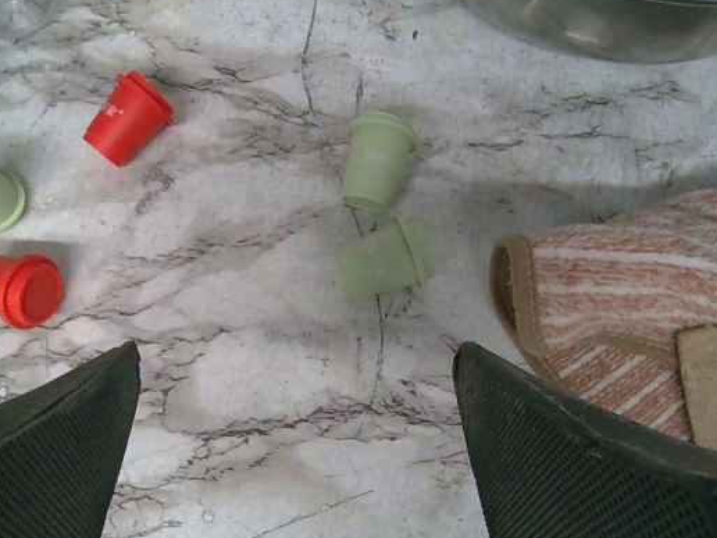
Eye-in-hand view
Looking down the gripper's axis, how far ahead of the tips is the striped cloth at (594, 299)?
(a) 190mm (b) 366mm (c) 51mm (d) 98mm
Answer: c
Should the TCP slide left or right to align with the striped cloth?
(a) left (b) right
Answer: b
